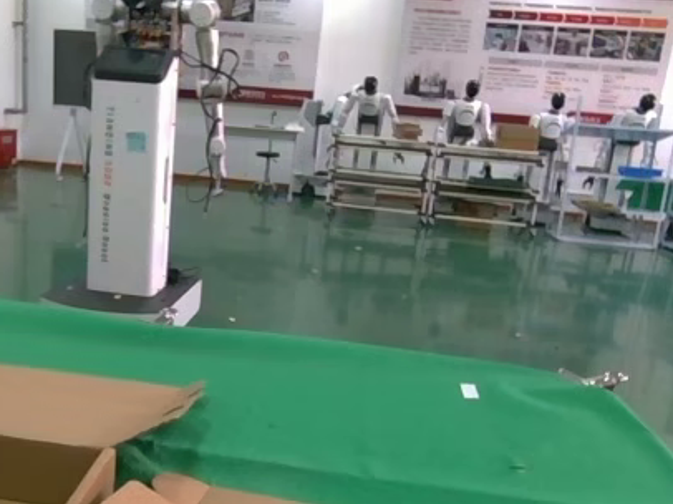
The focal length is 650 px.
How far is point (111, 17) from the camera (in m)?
2.587
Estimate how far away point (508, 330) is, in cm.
340.0
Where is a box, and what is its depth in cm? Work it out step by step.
Pixel: (513, 138)
Edge pixels: (496, 135), (537, 139)
Span in the image = √((537 − 496)² + (139 − 135)²) = 41 px
True span ≈ 37.2 cm
Depth = focal length × true span / span in the image = 650 × 37.2 / 41 = 589.8 cm
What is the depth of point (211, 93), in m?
2.665
